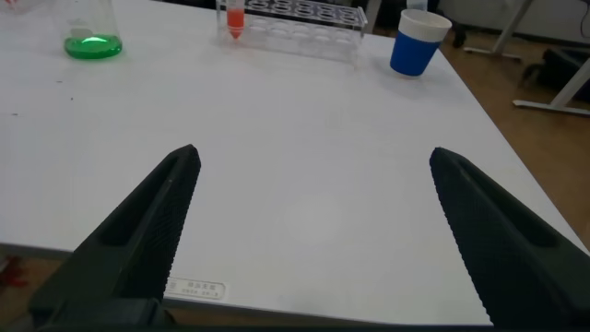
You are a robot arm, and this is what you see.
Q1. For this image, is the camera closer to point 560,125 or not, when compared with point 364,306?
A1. no

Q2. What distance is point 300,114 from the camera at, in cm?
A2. around 38.7 centimeters

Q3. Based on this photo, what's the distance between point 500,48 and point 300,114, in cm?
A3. around 306.7 centimeters

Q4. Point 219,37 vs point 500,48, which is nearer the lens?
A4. point 219,37

